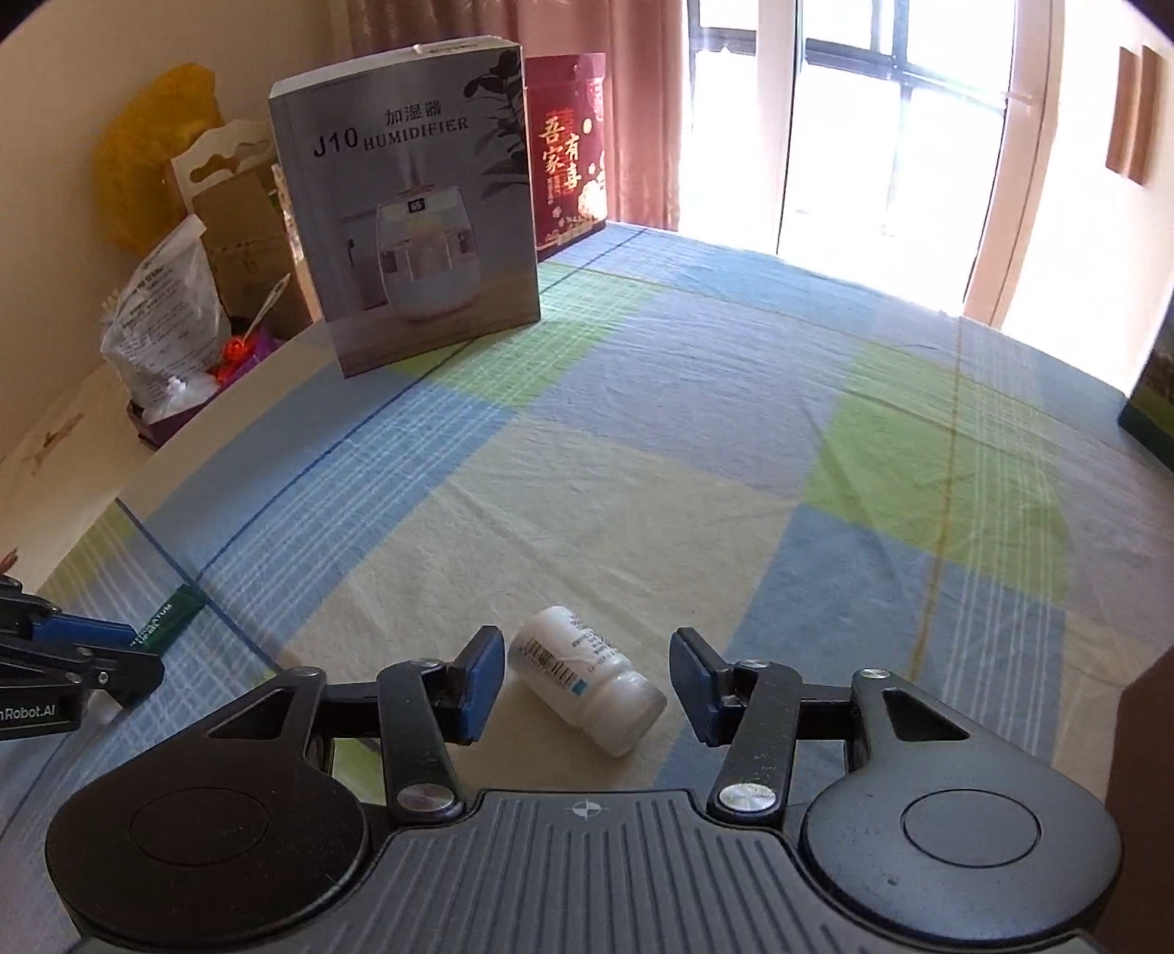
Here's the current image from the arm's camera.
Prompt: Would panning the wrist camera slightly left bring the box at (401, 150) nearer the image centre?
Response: Yes.

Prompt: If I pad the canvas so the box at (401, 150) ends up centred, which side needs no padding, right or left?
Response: Right.

